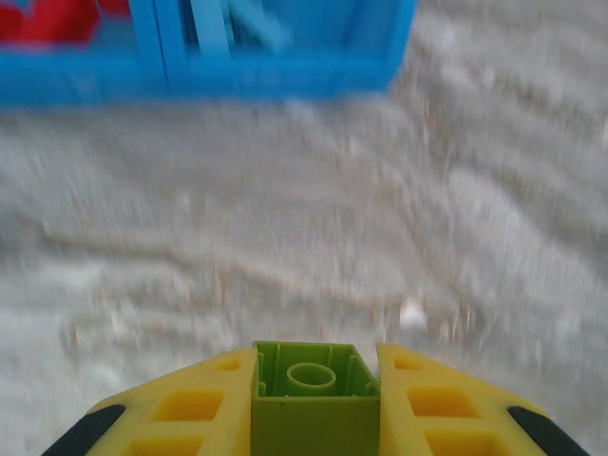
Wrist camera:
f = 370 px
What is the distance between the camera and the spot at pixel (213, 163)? 27 centimetres or so.
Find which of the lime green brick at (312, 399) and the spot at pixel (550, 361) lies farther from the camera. The spot at pixel (550, 361) is deeper.
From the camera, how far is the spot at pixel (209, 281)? It's 24 centimetres away.
